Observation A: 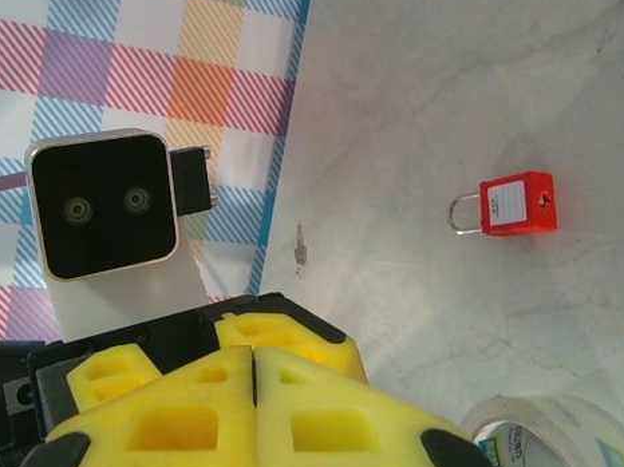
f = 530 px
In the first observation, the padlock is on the right.
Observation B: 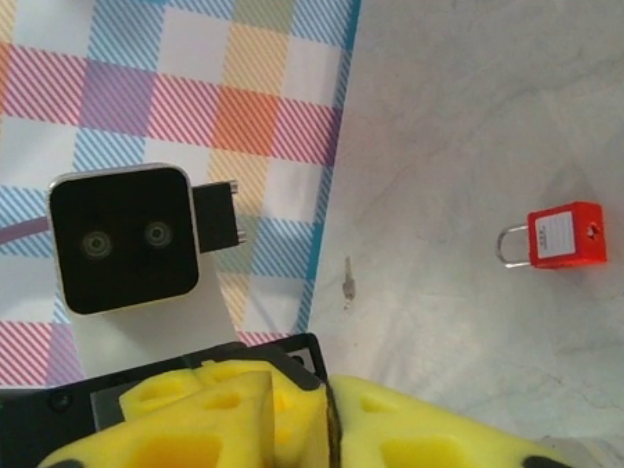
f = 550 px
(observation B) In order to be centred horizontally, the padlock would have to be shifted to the left.
